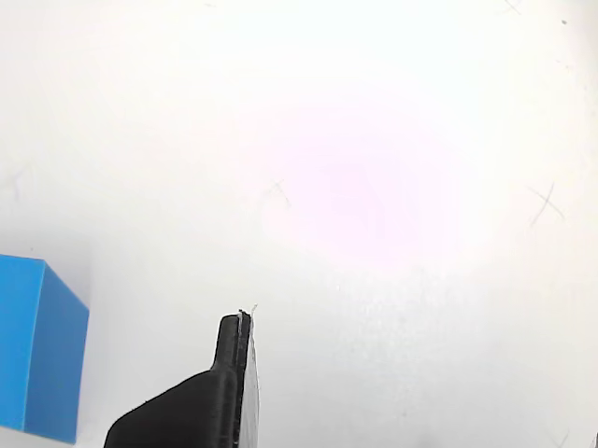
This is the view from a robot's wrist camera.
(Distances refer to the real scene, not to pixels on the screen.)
If I drew a straight line from the spot at pixel (567, 207) to the spot at pixel (214, 108), how long would it be? A rough figure will do. 15 centimetres.
Give the depth of the spot at pixel (303, 46) relative to the camera. A rough figure will do. 26 centimetres.
Quick one: depth of the spot at pixel (401, 146)? A rough figure will do. 25 centimetres.
I'd like the distance from the camera to the spot at pixel (214, 108). A rough figure will do. 25 centimetres.
Depth-wise, which is further back, the spot at pixel (576, 319) or the spot at pixel (574, 78)? The spot at pixel (574, 78).
what depth is the spot at pixel (237, 105) at
A rough figure will do. 25 centimetres.
